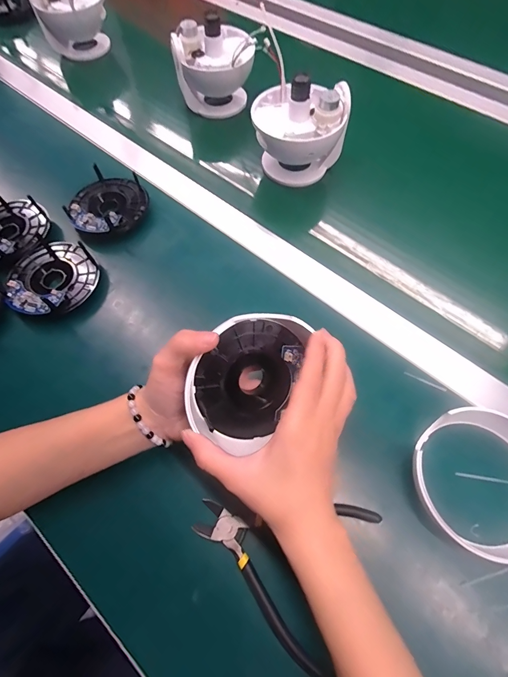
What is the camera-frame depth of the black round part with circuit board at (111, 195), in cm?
44.9
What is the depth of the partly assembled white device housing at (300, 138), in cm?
45.7
